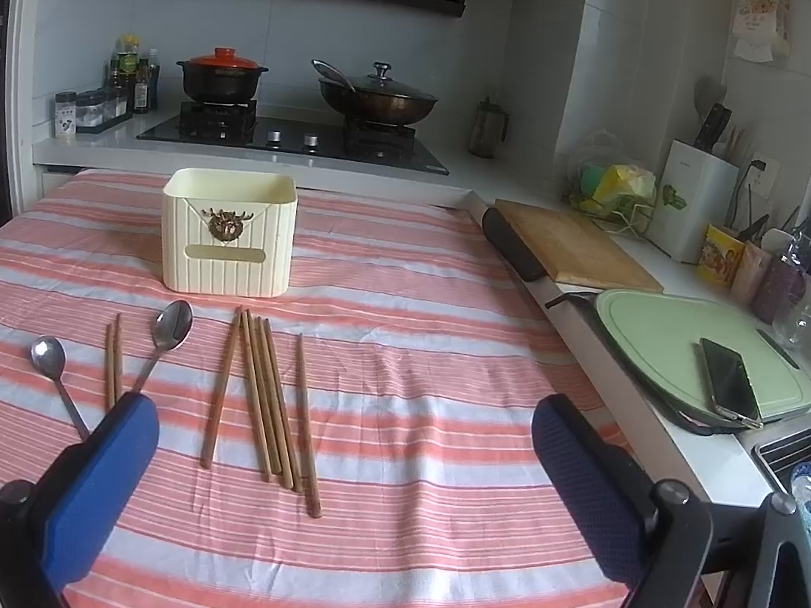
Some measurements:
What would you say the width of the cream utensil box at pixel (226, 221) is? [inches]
Close to 6.1 inches.

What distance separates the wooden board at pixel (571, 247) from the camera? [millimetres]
The wooden board at pixel (571, 247) sits about 665 millimetres away.

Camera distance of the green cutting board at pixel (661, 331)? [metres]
It's 0.466 metres away.

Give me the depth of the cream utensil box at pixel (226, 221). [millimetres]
Roughly 500 millimetres.

